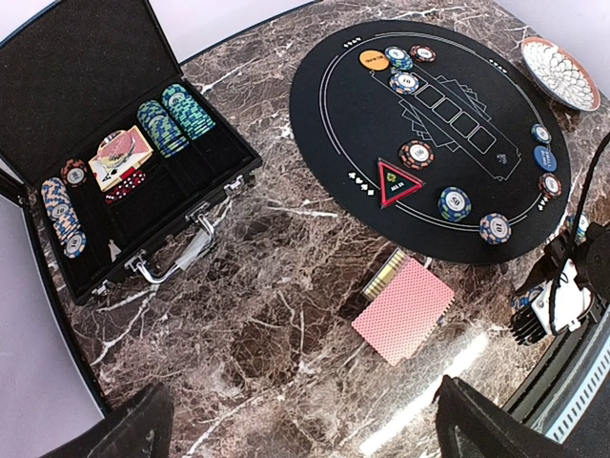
**Question:** Say which is nearer to the lens: point 551,244 or the patterned white plate @ 560,72.
**Answer:** Point 551,244

**Question:** What's the extra depth of the orange button @ 374,59 beyond the red-backed card deck @ 403,310? Roughly is fine. Say it as you would aloud.
**Answer:** Seventeen centimetres

**Question:** I'd like the distance from the camera to the red triangle marker @ 398,181. Roughly is fine. Say it as you would aloud.
**Answer:** Forty centimetres

**Question:** Verify: point 139,97 has smaller depth from the camera than point 144,335.
**Answer:** No

**Question:** Say how much deeper point 193,46 sits than the blue button @ 545,158. Roughly is fine. Say it as you would aloud.
**Answer:** Nine centimetres

**Question:** Could you estimate how far point 186,438 is from the camera? Roughly is fine. Say it as you would aloud.
**Answer:** Thirty-one centimetres

**Question:** Estimate the true distance between the red-backed card deck @ 403,310 and the red triangle marker @ 398,181. Roughly is fine. Say it as you would aloud.
**Answer:** Seventeen centimetres

**Question:** Find the depth of the open black case @ 91,151. Roughly is fine. Say it as you would aloud.
**Answer:** Forty-one centimetres

